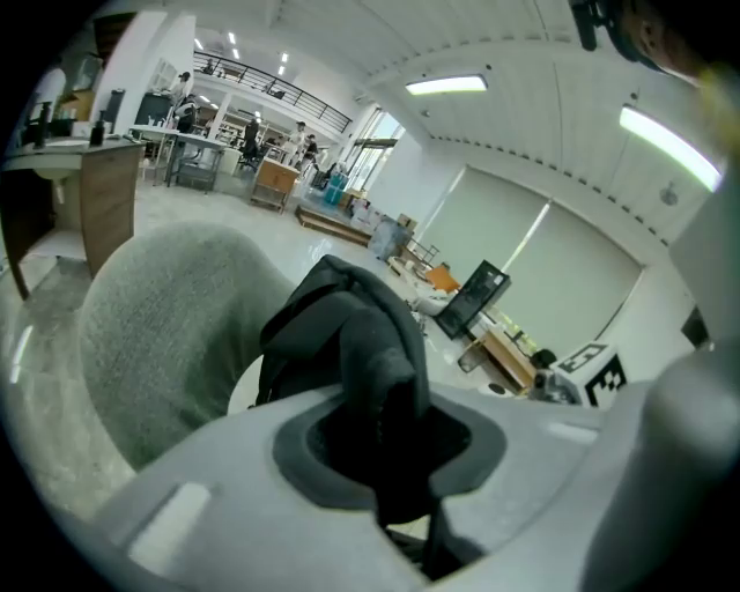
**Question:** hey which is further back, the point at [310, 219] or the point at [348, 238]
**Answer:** The point at [348, 238].

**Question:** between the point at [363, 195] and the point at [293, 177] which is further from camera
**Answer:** The point at [363, 195].

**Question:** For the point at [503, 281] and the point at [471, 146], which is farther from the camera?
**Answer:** The point at [471, 146].

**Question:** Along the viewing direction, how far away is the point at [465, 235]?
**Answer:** Around 2.88 metres.

